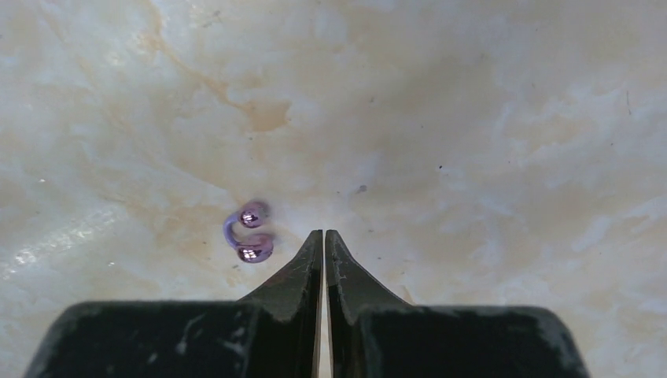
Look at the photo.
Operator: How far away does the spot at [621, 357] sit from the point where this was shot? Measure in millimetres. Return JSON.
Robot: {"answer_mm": 242}
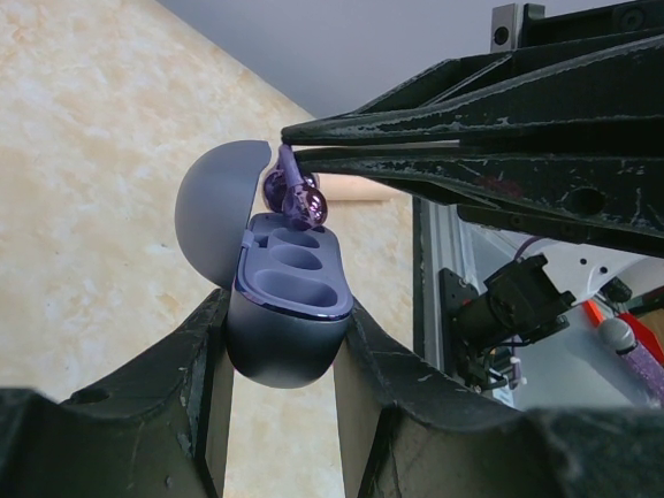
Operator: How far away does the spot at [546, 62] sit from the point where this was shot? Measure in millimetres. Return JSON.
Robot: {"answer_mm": 155}
